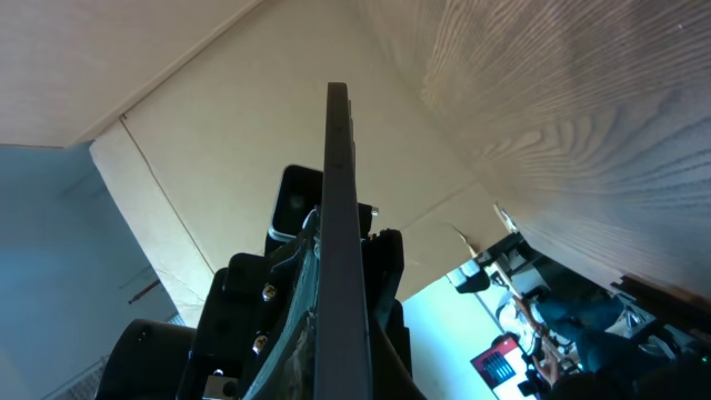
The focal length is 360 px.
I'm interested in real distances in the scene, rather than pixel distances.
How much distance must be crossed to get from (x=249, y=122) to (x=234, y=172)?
0.433 ft

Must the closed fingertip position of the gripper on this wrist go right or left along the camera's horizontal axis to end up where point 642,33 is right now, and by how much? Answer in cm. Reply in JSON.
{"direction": "right", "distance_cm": 15.1}

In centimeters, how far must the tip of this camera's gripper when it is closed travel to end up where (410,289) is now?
81.6

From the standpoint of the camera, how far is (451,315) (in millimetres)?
3618

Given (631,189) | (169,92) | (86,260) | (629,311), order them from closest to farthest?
(631,189), (629,311), (169,92), (86,260)

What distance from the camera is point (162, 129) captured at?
3.097 ft

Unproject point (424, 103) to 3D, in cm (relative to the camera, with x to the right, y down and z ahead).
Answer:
(15.9, -20.7, 79.2)

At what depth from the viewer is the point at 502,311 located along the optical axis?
349.1 centimetres

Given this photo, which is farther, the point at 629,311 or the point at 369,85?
the point at 369,85

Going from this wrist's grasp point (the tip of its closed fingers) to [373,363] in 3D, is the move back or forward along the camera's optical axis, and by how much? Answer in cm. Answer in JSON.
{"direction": "back", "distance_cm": 3.0}

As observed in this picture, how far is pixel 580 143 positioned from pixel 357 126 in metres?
0.603

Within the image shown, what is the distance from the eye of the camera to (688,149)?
21.1cm

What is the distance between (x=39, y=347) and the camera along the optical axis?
244.0 cm

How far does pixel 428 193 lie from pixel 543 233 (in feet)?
0.972

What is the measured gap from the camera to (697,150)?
20.5 cm

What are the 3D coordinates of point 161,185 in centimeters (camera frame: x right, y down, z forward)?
(-50.5, -3.4, 95.1)

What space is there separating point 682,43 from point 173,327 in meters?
0.307

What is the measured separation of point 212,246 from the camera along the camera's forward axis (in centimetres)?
93.8

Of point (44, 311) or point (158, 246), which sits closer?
point (158, 246)

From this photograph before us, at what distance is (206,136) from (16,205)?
8.341 ft

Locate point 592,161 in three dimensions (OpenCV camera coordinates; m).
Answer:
(0.212, -0.032, 0.316)

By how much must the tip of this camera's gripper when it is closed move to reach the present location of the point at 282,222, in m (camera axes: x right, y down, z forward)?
(-0.038, -0.021, 0.103)

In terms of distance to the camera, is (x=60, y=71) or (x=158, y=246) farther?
(x=158, y=246)

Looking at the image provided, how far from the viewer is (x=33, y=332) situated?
2.439 meters

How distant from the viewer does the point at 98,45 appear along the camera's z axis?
0.695 m

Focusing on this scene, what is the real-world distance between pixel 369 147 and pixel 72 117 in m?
0.708

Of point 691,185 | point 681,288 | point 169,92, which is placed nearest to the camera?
point 691,185
